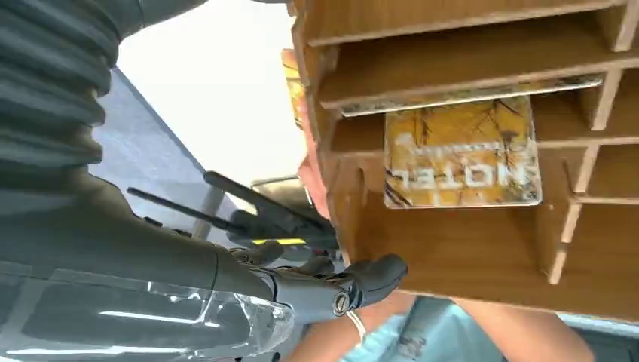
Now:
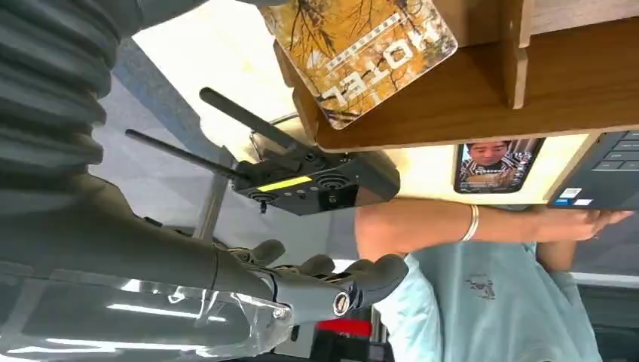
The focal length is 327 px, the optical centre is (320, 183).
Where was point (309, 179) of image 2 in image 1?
[303, 241]
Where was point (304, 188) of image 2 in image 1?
[297, 246]
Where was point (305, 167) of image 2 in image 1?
[300, 231]
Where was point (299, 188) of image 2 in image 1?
[292, 245]
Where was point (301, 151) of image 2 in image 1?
[297, 219]
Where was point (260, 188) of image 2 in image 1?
[254, 241]
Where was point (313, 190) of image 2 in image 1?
[306, 248]
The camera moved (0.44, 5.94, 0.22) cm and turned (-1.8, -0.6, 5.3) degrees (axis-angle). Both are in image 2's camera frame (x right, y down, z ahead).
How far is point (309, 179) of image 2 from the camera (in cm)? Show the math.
In image 1: (303, 241)
Lens distortion: small
Corrected for the turn = (303, 241) rotated by (1.8, 0.6, -5.3) degrees = (311, 232)
Shift in y = 232 − 179 = 53 px
Pixels from centre = 232 − 183 = 49 px
Depth = (focal length × move down − pixels from centre × move ahead) / shift = (327 × 5.94 − 49 × 0.22) / 53 = (1942.38 − 10.78) / 53 = 1931.6 / 53 = 36.4 cm
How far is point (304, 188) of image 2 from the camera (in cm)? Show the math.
In image 1: (297, 246)
Lens distortion: small
Corrected for the turn = (297, 246) rotated by (1.8, 0.6, -5.3) degrees = (306, 237)
Shift in y = 237 − 188 = 49 px
Pixels from centre = 237 − 183 = 54 px
Depth = (focal length × move down − pixels from centre × move ahead) / shift = (327 × 5.94 − 54 × 0.22) / 49 = (1942.38 − 11.88) / 49 = 1930.5 / 49 = 39.4 cm
